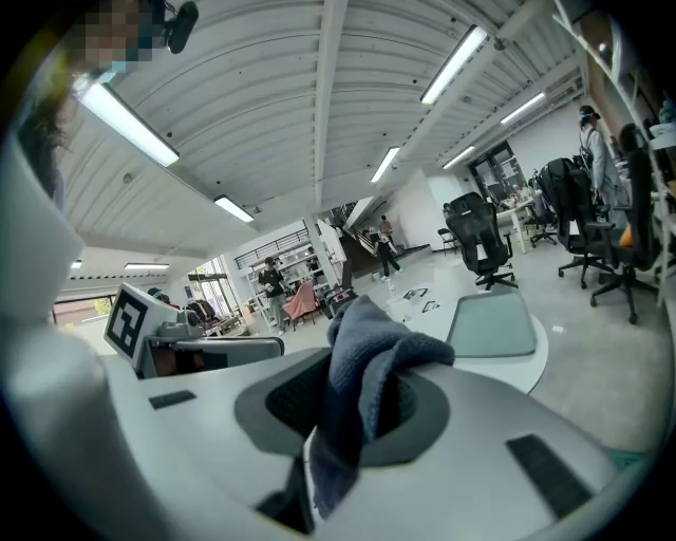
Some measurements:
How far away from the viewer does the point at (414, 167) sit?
3.9m

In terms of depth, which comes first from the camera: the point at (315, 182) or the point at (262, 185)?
the point at (262, 185)

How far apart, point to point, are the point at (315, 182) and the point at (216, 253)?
3.5m

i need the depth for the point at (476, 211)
1.2m

